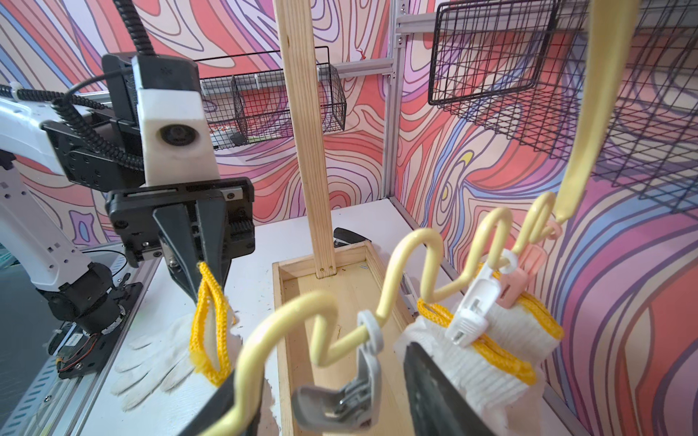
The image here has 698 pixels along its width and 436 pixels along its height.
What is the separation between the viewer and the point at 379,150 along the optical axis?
0.804 metres

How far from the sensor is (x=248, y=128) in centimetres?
61.5

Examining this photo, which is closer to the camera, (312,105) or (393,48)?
(312,105)

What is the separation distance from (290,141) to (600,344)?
0.738m

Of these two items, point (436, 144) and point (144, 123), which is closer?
point (144, 123)

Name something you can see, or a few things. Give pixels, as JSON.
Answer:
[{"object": "free grey clip", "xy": [339, 399]}]

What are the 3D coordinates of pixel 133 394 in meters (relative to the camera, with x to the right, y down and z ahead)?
(-0.344, 0.279, 0.412)

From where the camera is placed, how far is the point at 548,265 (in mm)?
379

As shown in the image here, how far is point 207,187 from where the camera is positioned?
8.17 inches

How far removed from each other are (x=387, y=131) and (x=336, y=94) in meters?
0.195

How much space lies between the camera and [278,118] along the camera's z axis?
668 mm

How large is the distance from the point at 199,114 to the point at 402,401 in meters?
0.439

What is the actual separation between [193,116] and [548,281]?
502mm

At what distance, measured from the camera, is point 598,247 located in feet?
1.026

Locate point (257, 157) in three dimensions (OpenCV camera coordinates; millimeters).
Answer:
(-239, -167, 736)

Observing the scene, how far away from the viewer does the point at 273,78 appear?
614mm

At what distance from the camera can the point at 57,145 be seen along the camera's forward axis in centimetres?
24.5

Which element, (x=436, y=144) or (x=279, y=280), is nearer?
(x=279, y=280)
